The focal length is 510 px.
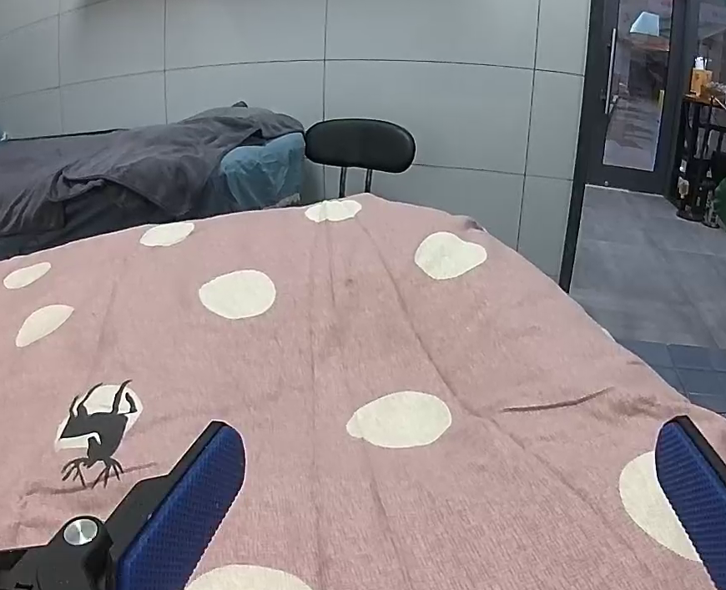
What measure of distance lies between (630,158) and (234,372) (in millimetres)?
4569

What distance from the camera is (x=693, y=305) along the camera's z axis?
6.965 ft

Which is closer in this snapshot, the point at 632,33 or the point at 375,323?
the point at 375,323

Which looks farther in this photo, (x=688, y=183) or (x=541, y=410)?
(x=688, y=183)

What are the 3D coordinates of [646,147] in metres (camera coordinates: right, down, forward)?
(2.471, -1.321, 3.905)

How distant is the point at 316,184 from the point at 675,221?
3123 millimetres

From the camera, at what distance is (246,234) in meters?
0.549

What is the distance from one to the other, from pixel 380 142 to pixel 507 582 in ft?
3.997

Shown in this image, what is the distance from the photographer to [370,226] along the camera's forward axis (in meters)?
0.534

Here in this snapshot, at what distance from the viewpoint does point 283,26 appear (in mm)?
1365

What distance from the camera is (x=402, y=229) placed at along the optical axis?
20.53 inches

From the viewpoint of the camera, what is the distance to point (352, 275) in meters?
0.459

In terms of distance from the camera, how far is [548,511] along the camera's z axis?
20.0 cm

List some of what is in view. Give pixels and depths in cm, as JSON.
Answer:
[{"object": "tiled floor", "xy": [668, 295], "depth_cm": 224.8}, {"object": "pink polka-dot bedspread", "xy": [317, 354], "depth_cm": 40.6}]

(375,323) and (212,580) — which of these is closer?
(212,580)

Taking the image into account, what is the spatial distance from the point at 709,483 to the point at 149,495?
0.100 m

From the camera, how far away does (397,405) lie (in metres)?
0.351

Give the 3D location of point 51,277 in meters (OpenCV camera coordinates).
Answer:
(-0.369, -0.017, 0.521)
